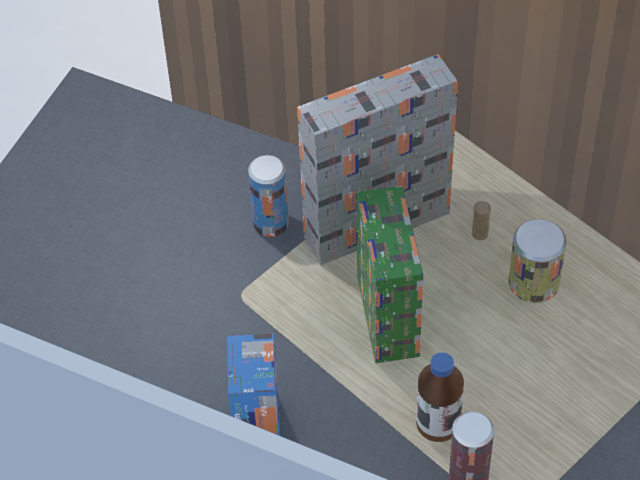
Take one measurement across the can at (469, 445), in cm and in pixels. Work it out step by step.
Actual size ≈ 5.1 cm
Endpoints: (451, 444), (491, 447)
Apparent size = √((491 - 451)² + (447 - 444)²) = 40 px
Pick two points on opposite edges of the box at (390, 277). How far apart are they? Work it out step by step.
Actual size ≈ 24.8 cm
Endpoints: (378, 189), (402, 359)
Apparent size = √((402 - 378)² + (359 - 189)²) = 172 px
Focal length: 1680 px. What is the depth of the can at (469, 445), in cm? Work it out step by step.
Distance = focal length · actual size / apparent size = 1680 · 5.1 / 40 = 214.2 cm
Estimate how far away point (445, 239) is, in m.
2.48
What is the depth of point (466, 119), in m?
2.83
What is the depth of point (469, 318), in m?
2.40
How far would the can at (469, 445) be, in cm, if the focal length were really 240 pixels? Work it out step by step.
Distance = focal length · actual size / apparent size = 240 · 5.1 / 40 = 30.6 cm
